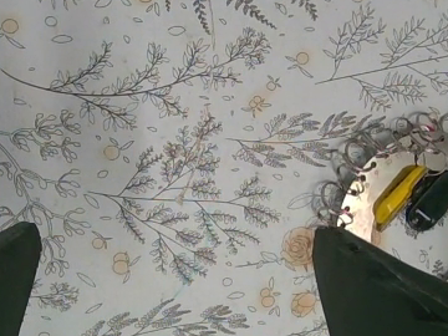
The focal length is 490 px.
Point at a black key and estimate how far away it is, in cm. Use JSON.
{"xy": [441, 196], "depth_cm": 33.1}
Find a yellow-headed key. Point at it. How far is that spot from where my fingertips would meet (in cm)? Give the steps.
Where the fingertips would meet: pixel (173, 235), depth ~ 14.9 cm
Yellow-headed key: pixel (391, 202), depth ~ 31.8 cm
Forward = object depth - fingertip depth = 31.8 - 14.9 = 16.9 cm
Right of the fingertips ~ 13.9 cm
Down from the fingertips ~ 0.0 cm
Distance = sqrt(forward**2 + right**2 + down**2) = sqrt(16.9**2 + 13.9**2 + 0.0**2) = 21.9 cm
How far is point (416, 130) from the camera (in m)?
0.33
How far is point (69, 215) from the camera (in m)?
0.28
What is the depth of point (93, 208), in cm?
28.6
